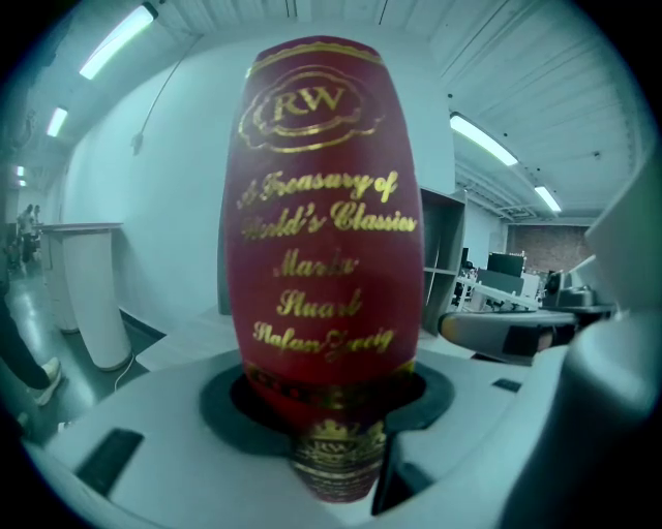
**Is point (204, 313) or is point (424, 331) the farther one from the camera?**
Point (424, 331).

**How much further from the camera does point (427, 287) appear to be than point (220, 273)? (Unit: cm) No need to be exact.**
Approximately 15 cm.

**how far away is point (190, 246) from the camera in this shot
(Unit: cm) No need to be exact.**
Approximately 57 cm.

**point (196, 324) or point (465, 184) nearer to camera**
Point (196, 324).

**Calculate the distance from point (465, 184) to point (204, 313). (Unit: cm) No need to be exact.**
Approximately 451 cm.

